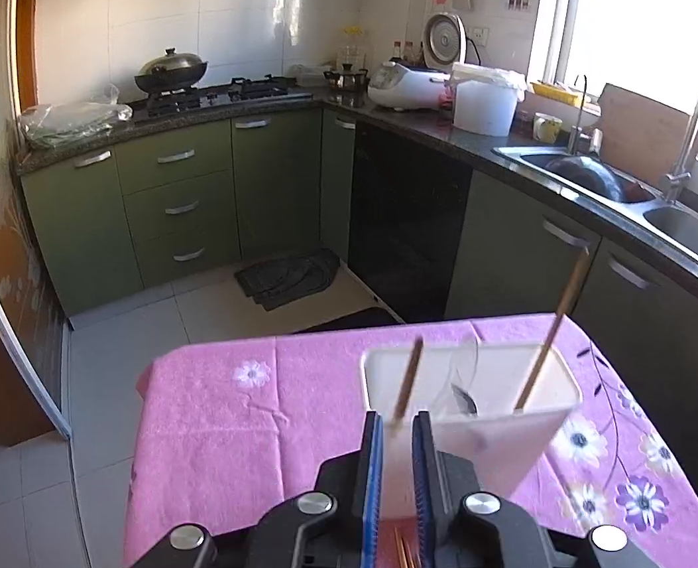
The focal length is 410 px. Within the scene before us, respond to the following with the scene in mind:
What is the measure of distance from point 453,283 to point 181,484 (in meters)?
1.026

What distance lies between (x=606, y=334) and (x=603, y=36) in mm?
1176

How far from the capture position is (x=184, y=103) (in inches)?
59.90

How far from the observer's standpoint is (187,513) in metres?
0.306

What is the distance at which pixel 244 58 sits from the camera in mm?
1826

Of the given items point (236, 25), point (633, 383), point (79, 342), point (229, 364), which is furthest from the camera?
point (236, 25)

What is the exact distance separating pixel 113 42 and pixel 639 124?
2.158 m

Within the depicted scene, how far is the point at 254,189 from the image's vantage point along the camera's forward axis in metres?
1.700

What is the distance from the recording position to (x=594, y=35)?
113.5cm

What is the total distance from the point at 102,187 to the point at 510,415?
5.227 ft

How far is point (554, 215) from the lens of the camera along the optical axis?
816 mm

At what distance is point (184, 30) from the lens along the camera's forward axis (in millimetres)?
1589

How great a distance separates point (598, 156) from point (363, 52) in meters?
1.483

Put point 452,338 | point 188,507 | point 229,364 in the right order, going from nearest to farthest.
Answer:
1. point 188,507
2. point 229,364
3. point 452,338

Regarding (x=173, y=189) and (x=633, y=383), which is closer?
(x=633, y=383)

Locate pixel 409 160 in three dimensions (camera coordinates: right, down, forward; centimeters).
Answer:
(18.2, -39.2, 123.7)

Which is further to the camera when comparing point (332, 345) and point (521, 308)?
point (521, 308)

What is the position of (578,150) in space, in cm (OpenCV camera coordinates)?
(71.8, -44.8, 111.4)

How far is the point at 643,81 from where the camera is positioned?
1.029m

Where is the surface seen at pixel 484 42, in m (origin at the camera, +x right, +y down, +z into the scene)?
(0.534, -1.039, 1.438)

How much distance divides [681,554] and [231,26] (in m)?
2.341

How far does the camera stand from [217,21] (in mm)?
1647

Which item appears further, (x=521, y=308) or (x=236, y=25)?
(x=236, y=25)
